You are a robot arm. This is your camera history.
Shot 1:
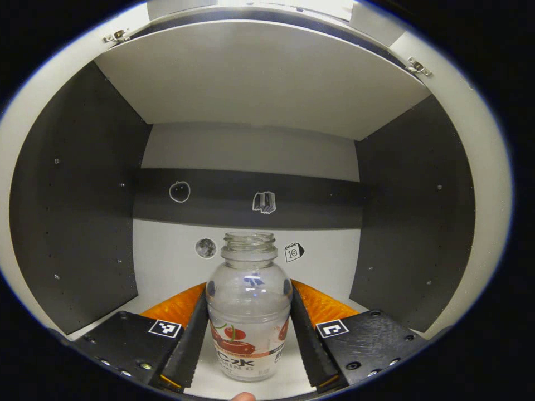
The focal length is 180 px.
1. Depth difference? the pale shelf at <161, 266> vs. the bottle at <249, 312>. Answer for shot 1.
Roughly 18.8 centimeters.
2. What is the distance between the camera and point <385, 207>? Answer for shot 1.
Around 27.8 centimeters.
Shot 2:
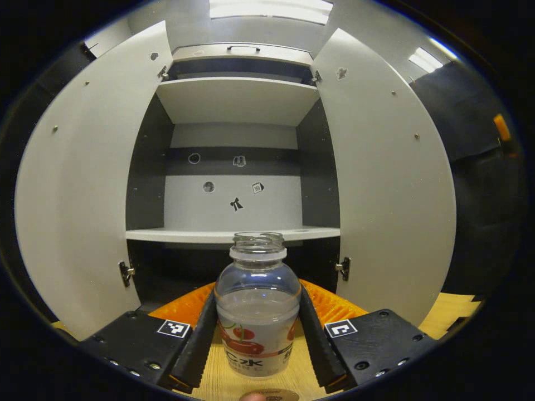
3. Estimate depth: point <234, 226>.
I'd estimate 57.5 centimeters.
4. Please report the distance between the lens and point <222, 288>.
The depth is 10.2 centimeters.
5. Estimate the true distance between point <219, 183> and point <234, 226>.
It comes to 16.2 centimeters.
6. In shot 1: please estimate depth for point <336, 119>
About 28.8 centimeters from the camera.
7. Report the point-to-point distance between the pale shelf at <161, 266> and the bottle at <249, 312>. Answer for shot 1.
Close to 27.4 centimeters.
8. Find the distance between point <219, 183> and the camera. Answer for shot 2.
Roughly 57.4 centimeters from the viewpoint.
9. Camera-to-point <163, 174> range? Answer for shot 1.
That's 28.7 centimeters.
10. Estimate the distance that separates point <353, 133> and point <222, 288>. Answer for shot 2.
35.8 centimeters or so.
